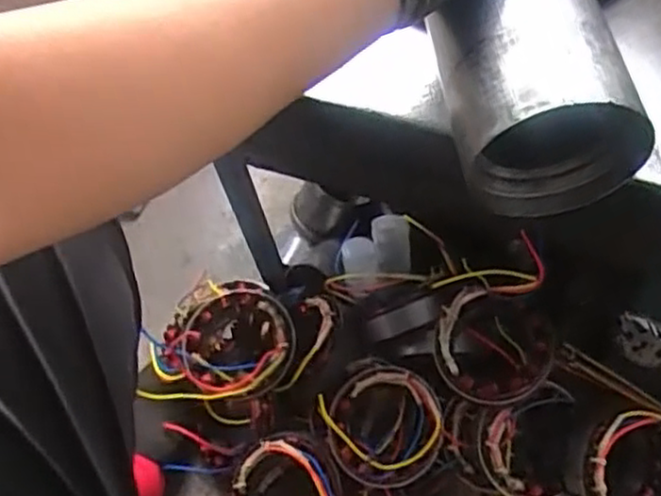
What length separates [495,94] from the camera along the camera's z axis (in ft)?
1.344

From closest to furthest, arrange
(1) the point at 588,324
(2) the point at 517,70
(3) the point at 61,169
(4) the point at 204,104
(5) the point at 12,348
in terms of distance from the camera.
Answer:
(3) the point at 61,169 < (4) the point at 204,104 < (2) the point at 517,70 < (5) the point at 12,348 < (1) the point at 588,324

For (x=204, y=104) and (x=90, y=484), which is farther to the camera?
(x=90, y=484)

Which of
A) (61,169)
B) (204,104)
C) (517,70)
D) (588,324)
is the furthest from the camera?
(588,324)

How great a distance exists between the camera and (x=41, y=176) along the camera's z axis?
326 millimetres

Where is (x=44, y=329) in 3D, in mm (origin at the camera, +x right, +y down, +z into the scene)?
(-177, 50, 469)

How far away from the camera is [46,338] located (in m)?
0.470

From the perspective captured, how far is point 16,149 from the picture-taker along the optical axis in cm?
31.4

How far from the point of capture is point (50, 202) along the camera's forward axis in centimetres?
33.6

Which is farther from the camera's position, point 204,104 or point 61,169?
point 204,104

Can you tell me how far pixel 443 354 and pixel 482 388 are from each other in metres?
0.050

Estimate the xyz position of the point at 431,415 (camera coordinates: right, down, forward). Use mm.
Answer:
(106, 171, 740)

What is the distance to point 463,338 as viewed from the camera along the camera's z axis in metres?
0.755

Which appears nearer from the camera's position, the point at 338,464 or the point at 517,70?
the point at 517,70

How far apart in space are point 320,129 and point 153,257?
49.9 centimetres

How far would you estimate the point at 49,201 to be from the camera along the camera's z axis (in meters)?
0.336

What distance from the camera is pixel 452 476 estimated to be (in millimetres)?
770

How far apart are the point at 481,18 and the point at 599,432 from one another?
44.0cm

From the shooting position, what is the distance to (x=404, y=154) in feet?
1.881

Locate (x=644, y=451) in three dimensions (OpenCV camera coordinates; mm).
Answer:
(329, 212, 734)

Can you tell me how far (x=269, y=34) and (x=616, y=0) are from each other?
33.8 cm

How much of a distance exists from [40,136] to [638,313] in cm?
51.8

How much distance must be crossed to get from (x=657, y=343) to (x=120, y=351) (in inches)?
18.19
